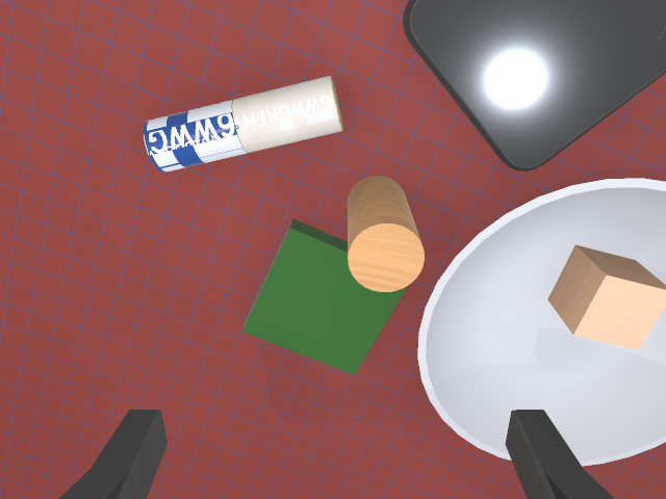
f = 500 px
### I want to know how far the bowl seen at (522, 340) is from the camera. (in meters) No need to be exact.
0.21 m.

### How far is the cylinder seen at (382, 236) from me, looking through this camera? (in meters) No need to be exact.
0.14 m.

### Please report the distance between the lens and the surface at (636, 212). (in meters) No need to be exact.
0.18 m.

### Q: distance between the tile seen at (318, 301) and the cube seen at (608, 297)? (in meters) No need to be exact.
0.10 m.

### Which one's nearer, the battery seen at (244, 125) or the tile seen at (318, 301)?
The battery.

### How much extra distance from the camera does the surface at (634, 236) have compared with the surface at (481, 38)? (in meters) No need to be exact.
0.03 m.

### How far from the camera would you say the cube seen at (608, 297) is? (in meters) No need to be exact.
0.17 m.

